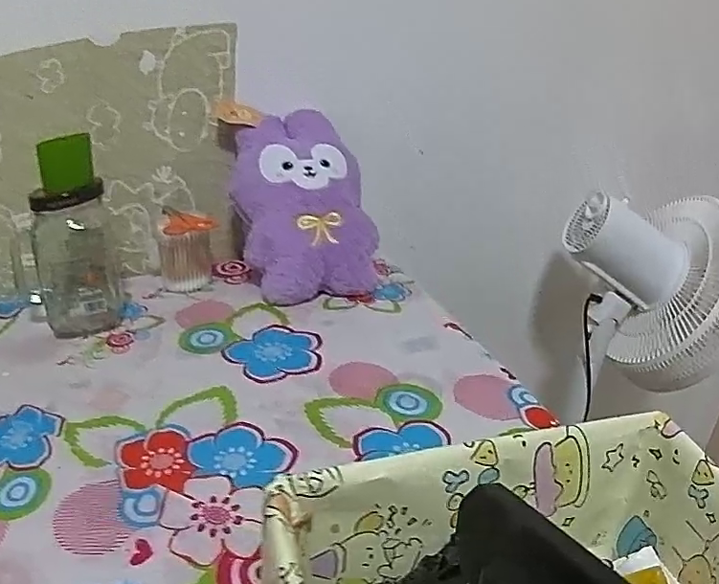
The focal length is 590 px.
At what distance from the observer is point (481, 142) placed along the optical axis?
0.754 meters

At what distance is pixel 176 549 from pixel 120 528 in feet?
0.130

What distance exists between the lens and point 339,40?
644 mm

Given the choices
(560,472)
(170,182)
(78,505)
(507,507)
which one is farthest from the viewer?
(170,182)

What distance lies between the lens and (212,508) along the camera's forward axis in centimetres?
31.9

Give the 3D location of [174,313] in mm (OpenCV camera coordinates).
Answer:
(-179, 17, 557)

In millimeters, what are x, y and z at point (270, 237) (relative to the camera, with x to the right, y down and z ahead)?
(-85, -54, 572)

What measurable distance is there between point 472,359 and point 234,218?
0.339m

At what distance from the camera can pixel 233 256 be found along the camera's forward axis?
696 mm

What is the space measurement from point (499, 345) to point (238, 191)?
490 mm

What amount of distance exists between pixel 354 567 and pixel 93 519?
6.99 inches

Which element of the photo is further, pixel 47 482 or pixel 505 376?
pixel 505 376

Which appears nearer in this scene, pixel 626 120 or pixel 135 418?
pixel 135 418

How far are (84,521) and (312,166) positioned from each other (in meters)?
0.408

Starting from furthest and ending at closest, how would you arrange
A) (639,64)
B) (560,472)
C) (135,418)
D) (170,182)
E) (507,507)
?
1. (639,64)
2. (170,182)
3. (135,418)
4. (560,472)
5. (507,507)

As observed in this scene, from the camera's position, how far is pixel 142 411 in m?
0.408

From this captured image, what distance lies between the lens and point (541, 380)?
0.963 metres

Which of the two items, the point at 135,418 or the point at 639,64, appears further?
the point at 639,64

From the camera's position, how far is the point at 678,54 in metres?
0.797

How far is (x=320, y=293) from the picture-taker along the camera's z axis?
1.971ft

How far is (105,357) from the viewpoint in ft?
1.580

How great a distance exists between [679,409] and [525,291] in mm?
562

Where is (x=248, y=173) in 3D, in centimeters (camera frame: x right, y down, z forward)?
(-11.1, -12.4, 59.2)
